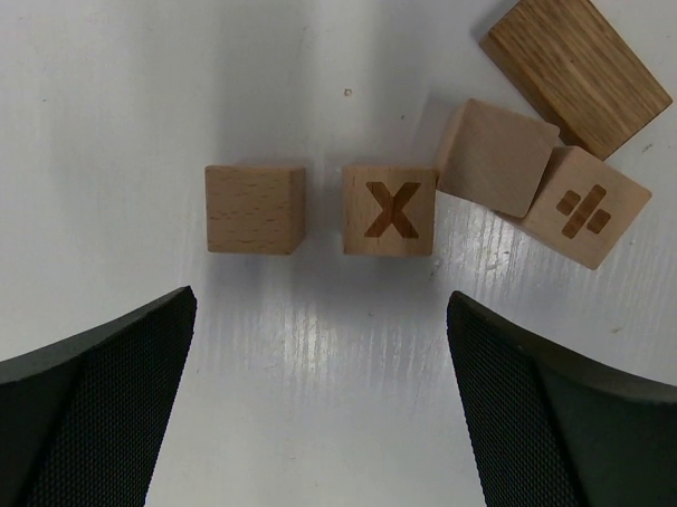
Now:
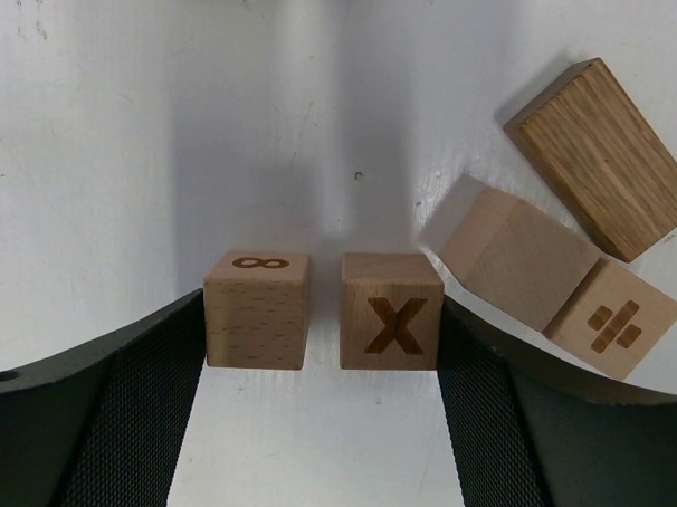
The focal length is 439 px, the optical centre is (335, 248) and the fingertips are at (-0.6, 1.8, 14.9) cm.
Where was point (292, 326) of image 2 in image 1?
[282, 211]
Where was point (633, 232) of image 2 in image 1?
[604, 131]
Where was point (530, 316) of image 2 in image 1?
[508, 205]
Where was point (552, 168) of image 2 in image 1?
[522, 70]
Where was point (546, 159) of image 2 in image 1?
[516, 62]
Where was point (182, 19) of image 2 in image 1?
out of view
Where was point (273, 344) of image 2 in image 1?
[264, 229]
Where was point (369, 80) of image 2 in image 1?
[355, 5]
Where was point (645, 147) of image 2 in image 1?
[608, 47]
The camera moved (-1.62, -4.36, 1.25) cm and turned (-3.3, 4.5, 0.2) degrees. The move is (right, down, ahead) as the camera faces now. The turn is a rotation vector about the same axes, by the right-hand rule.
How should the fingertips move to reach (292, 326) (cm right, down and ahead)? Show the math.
Match in image 1: (282, 211)
Lens distortion: small
Corrected for the turn = (282, 211) rotated by (3.3, -4.5, -0.2) degrees = (246, 185)
Disparity in y = 185 - 326 = -141 px
Pixels from centre = 185 - 248 = -63 px
Depth = (focal length * move down - pixels from centre * move ahead) / disparity = (439 * (-4.36) - (-63) * 1.25) / (-141) = (-1914.04 - (-78.75)) / (-141) = -1835.29 / (-141) = 13.0 cm
Right of the camera = (x - centre x) * depth / focal length = (292 - 335) * 13.0 / 439 = -1.3 cm
Down from the camera = (y - centre y) * depth / focal length = (326 - 248) * 13.0 / 439 = 2.3 cm
Offset = (right, down, depth) - fingertips = (-1.3, 2.3, 13.0) - (-0.6, 1.8, 14.9) = (-0.7, 0.5, -1.9) cm
Would closing now pinch that exact spot? maybe
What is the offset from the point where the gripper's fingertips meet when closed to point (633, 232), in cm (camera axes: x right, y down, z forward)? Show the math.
Match in image 1: (604, 131)
Lens distortion: small
Corrected for the turn = (604, 131) rotated by (3.3, -4.5, -0.2) degrees = (562, 108)
Disparity in y = 108 - 232 = -124 px
Pixels from centre = 108 - 248 = -140 px
Depth = (focal length * move down - pixels from centre * move ahead) / disparity = (439 * (-4.36) - (-140) * 1.25) / (-124) = (-1914.04 - (-175)) / (-124) = -1739.04 / (-124) = 14.0 cm
Right of the camera ~ 9.7 cm
Down from the camera ~ -0.5 cm
Offset = (right, down, depth) - fingertips = (9.7, -0.5, 14.0) - (-0.6, 1.8, 14.9) = (10.3, -2.3, -0.9) cm
Would closing now pinch that exact spot? no
